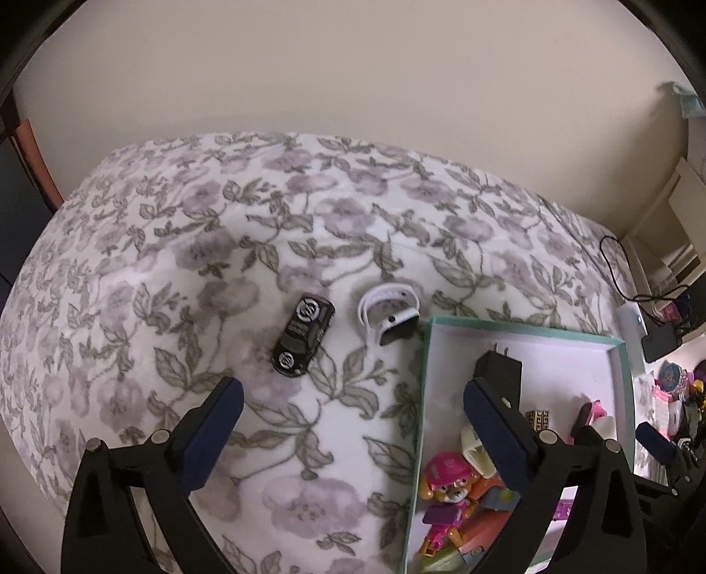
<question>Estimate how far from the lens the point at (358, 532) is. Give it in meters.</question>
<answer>0.156</answer>
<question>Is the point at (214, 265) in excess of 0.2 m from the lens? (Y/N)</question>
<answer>Y.</answer>
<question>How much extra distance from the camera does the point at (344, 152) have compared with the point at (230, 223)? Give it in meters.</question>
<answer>0.079</answer>
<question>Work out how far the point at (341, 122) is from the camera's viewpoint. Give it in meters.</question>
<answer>0.384</answer>
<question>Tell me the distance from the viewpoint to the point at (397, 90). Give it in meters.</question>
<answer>0.322</answer>
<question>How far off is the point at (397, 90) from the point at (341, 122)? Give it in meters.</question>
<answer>0.112</answer>
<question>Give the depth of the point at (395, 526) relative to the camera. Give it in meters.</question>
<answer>0.158</answer>
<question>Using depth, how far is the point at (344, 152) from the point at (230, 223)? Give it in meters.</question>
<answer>0.206</answer>
